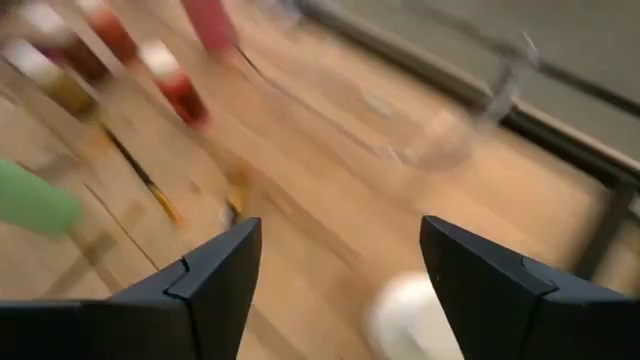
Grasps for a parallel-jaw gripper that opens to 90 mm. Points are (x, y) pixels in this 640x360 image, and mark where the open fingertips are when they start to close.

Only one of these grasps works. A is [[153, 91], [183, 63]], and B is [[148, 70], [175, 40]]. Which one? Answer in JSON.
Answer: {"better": "A", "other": "slips"}

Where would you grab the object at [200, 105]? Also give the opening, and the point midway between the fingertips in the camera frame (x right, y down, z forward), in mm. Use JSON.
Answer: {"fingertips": [[146, 90], [191, 65]], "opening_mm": 53, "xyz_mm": [-156, -104, 338]}

